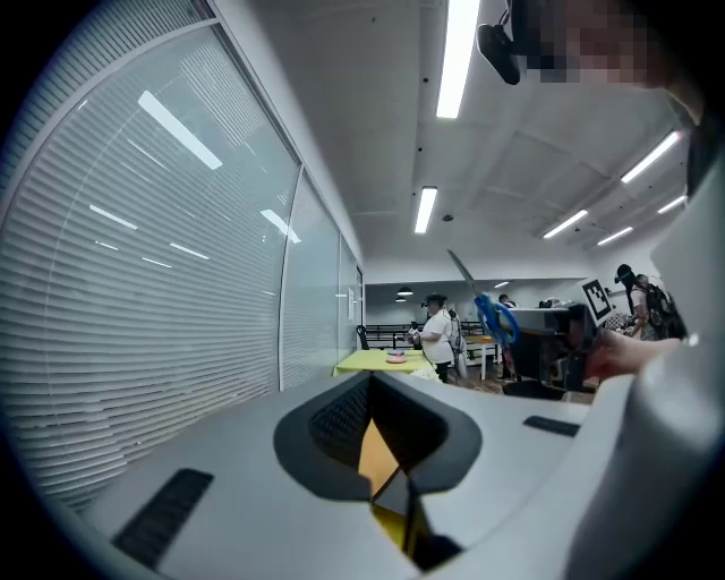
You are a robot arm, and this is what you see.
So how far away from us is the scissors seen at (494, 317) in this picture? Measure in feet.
0.6
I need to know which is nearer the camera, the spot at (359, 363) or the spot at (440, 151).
spot at (359, 363)
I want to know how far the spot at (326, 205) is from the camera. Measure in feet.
5.4
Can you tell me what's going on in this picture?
A fisheye view past a gripper's dark jaws shows a bright white room with blinds behind glass on the left, blue-handled scissors near the middle, and several people around tables in the background.
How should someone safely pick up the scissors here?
Grasp them by the blue handles and keep clear of the pointed blades.
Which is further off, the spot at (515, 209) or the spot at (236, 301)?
spot at (515, 209)
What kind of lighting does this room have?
Bright white ceiling strip lights
